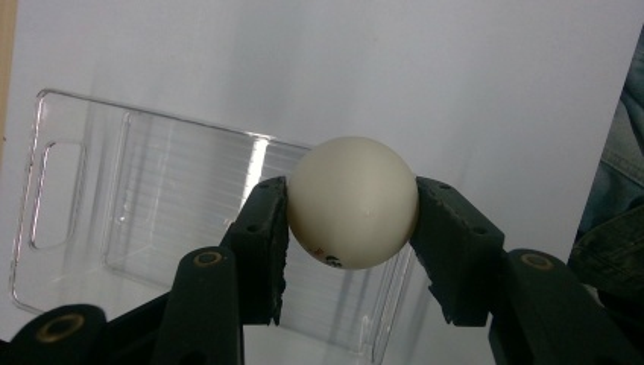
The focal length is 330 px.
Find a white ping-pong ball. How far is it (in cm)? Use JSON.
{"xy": [351, 210], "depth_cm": 7.6}
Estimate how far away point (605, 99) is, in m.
0.226
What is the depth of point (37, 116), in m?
0.314
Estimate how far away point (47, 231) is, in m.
0.323
